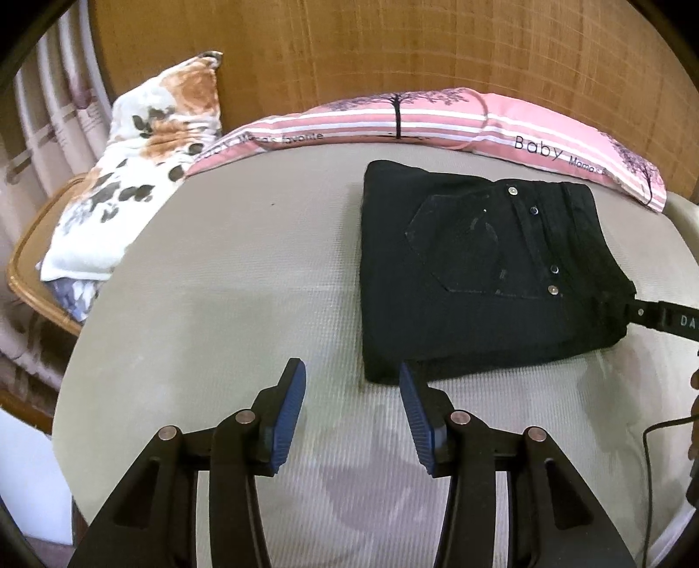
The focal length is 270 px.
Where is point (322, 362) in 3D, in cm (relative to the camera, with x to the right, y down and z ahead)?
(-2.0, 4.9, 19.3)

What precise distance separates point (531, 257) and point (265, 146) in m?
0.442

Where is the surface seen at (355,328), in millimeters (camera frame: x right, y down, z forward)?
(4, 26, 207)

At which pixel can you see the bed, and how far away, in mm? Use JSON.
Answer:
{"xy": [227, 306], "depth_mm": 232}

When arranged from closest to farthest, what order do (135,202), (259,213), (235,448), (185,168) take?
(235,448) → (259,213) → (135,202) → (185,168)

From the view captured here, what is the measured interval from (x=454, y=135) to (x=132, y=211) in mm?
576

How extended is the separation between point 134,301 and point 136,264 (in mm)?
77

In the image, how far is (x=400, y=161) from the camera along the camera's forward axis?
1.152 feet

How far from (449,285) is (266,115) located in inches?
23.50

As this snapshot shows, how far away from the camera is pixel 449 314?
0.167 meters

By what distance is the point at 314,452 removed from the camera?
0.154 m

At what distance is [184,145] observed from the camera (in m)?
0.455

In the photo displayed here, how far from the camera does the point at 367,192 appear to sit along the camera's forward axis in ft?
0.789

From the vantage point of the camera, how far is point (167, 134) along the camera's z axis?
0.441 metres

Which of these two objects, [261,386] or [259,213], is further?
[259,213]

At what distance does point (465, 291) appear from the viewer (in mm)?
183

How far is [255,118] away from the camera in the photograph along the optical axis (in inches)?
20.43

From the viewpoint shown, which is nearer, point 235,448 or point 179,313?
point 235,448
